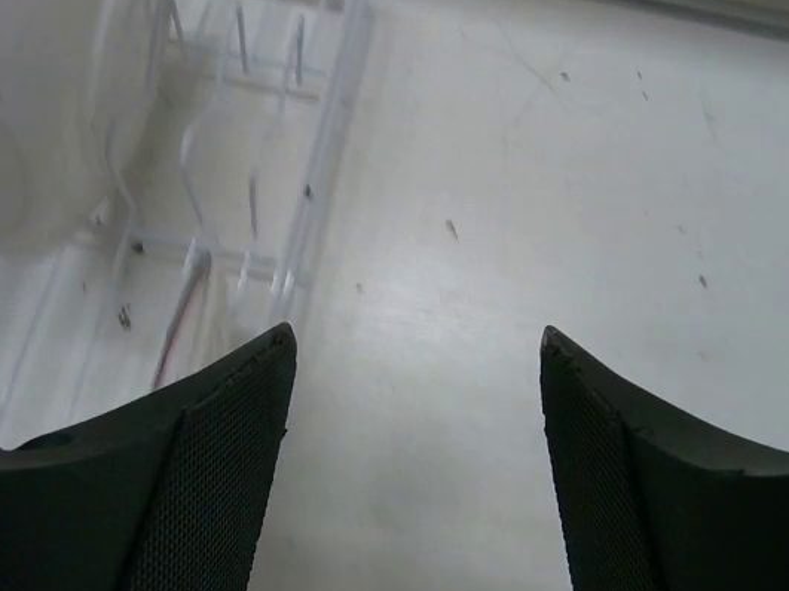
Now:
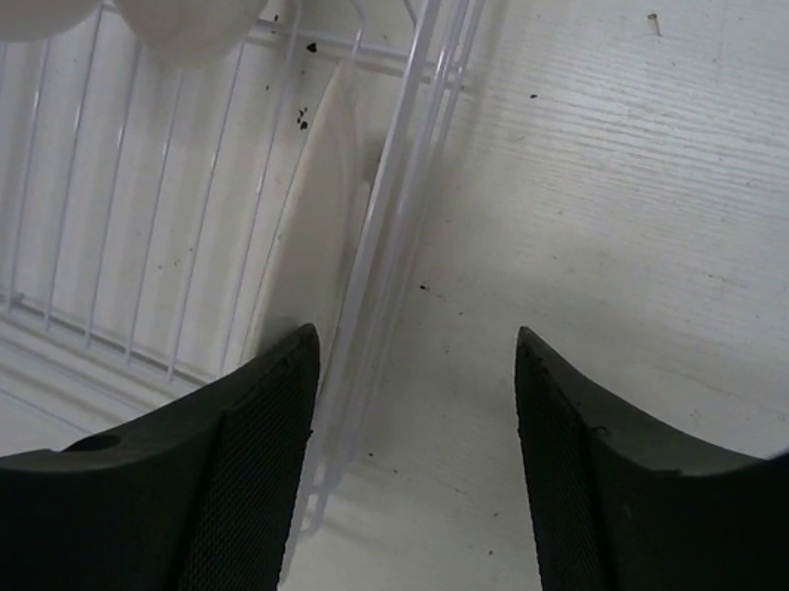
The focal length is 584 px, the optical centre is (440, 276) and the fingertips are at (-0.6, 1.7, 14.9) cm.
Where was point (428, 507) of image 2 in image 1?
out of view
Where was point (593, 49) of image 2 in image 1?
[405, 248]
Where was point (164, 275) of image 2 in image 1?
out of view
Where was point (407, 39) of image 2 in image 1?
[244, 241]
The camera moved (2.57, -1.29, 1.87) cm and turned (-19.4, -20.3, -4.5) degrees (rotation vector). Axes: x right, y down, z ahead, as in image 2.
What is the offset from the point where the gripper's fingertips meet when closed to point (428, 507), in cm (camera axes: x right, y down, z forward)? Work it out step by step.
Same point in image 1: out of view, so can't triangulate
Depth by eye: about 29.7 cm
Right of the camera = (x - centre x) * depth / focal length = (428 - 440) * 29.7 / 584 = -0.6 cm
Down from the camera = (y - centre y) * depth / focal length = (507 - 276) * 29.7 / 584 = 11.7 cm
From the fingertips = (right, down, depth) - fingertips = (-0.6, 11.7, 29.7) - (-0.6, 1.7, 14.9) = (0.0, 10.0, 14.8) cm
Between the fingers? no
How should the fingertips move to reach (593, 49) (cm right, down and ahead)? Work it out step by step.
Same point in image 1: (405, 248)
Lens distortion: small
Without the rotation = (405, 248) rotated by (19.4, 20.3, 4.5) degrees = (636, 36)
Disparity in x = 636 - 593 = 43 px
Pixels from centre = 636 - 440 = 196 px
Depth = (focal length * move right - pixels from centre * move ahead) / disparity = (584 * 2.57 - 196 * 1.87) / 43 = (1500.88 - 366.52) / 43 = 1134.36 / 43 = 26.4 cm
Right of the camera = (x - centre x) * depth / focal length = (593 - 440) * 26.4 / 584 = 6.9 cm
Down from the camera = (y - centre y) * depth / focal length = (49 - 276) * 26.4 / 584 = -10.3 cm
From the fingertips = (right, down, depth) - fingertips = (6.9, -10.3, 26.4) - (-0.6, 1.7, 14.9) = (7.5, -12.0, 11.5) cm
Between the fingers? no
